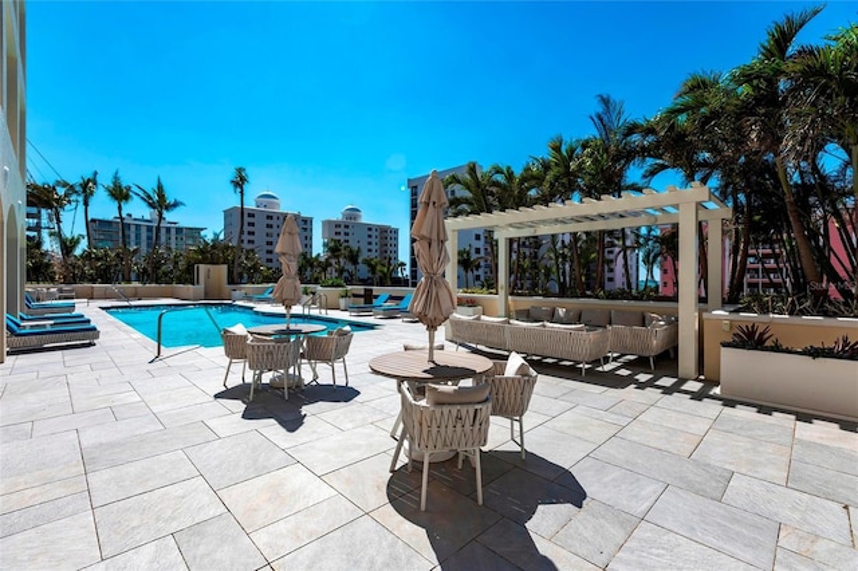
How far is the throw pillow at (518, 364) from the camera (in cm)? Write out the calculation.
Edges: (504, 371), (532, 371)
Physical size ≈ 25.0 cm
Size in pixels = 532 - 504 = 28 px
Focal length ≈ 390 px
Depth = focal length × physical size / size in pixels = 390 × 25.0 / 28 = 348.2 cm
